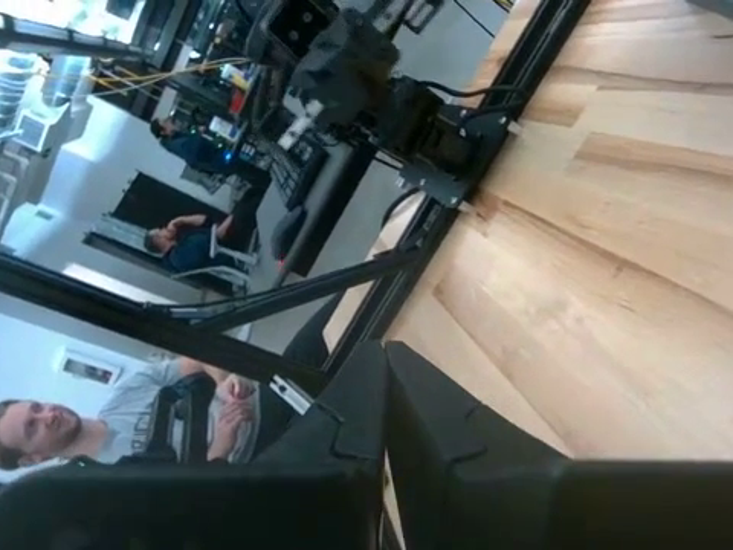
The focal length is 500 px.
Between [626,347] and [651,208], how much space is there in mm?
114

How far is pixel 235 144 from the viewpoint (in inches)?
143.59

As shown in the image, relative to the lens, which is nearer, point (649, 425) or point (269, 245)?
point (649, 425)

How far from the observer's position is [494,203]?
57.7 cm

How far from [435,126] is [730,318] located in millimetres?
379

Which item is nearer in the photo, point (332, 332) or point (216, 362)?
point (216, 362)

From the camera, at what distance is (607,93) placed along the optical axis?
49.1 centimetres

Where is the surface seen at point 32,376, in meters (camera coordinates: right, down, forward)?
(-3.157, 0.961, 4.453)

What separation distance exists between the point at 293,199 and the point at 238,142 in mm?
2847

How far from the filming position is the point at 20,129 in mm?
4364

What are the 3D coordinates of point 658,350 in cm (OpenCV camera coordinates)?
(19.7, 5.1, 34.3)

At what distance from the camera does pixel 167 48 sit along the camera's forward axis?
440.2cm

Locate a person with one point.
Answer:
(83, 420)

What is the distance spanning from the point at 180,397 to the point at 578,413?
2.375ft

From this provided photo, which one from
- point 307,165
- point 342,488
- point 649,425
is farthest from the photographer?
point 307,165

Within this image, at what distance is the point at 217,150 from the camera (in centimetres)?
368.6

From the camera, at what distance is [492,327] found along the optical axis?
0.495 meters

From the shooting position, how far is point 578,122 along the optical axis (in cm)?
51.0
